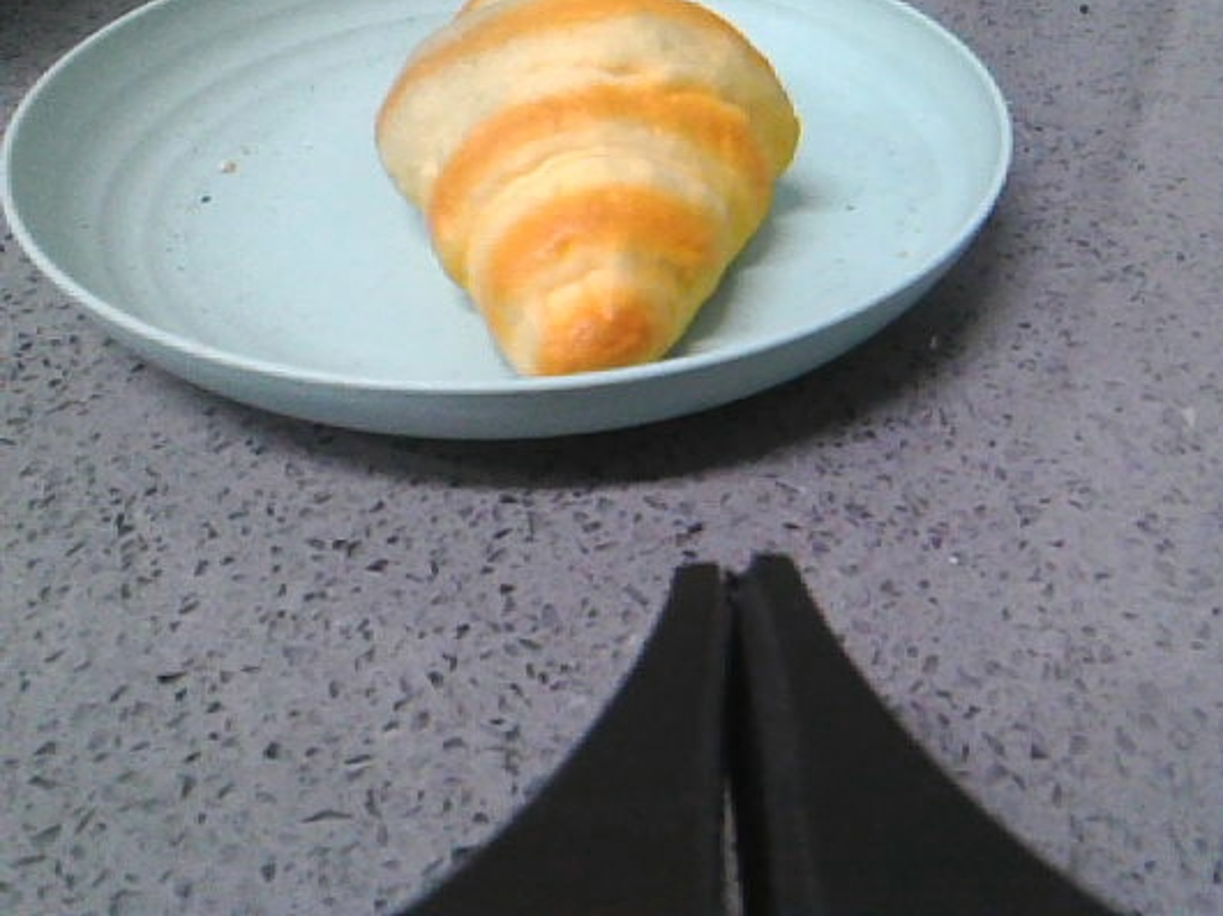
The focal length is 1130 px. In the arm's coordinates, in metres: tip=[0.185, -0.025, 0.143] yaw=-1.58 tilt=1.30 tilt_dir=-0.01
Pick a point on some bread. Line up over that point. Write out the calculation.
Bread: pixel (582, 160)
Where the gripper would land: (755, 855)
Gap right in the image ≈ -0.030 m
Gap up in the image ≈ 0.122 m
Image right, in the arm's axes = (cos(yaw), sin(yaw)) = (cos(-1.58), sin(-1.58)) = (-0.009, -1.000)
Image up, in the arm's axes = (-sin(yaw), cos(yaw)) = (1.000, -0.009)
Move = gap right × image right + gap up × image up = -0.030 × (-0.009, -1.000) + 0.122 × (1.000, -0.009) = (0.122, 0.029) m
Target = tip + move = (0.185, -0.025) + (0.122, 0.029) = (0.307, 0.004) m
Length of the move = √(0.122² + 0.029²) = 0.125 m
Already lined up (within 0.02 m)? 0.125 ≥ 0.02, so no
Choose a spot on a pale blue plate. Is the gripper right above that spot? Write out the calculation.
Pale blue plate: pixel (211, 250)
Where the gripper would land: (755, 855)
Gap right in the image ≈ -0.108 m
Gap up in the image ≈ 0.125 m
Image right, in the arm's axes = (cos(yaw), sin(yaw)) = (cos(-1.58), sin(-1.58)) = (-0.009, -1.000)
Image up, in the arm's axes = (-sin(yaw), cos(yaw)) = (1.000, -0.009)
Move = gap right × image right + gap up × image up = -0.108 × (-0.009, -1.000) + 0.125 × (1.000, -0.009) = (0.126, 0.107) m
Target = tip + move = (0.185, -0.025) + (0.126, 0.107) = (0.311, 0.082) m
Length of the move = √(0.126² + 0.107²) = 0.165 m
Lined up (within 0.02 m)? 0.165 ≥ 0.02, so no
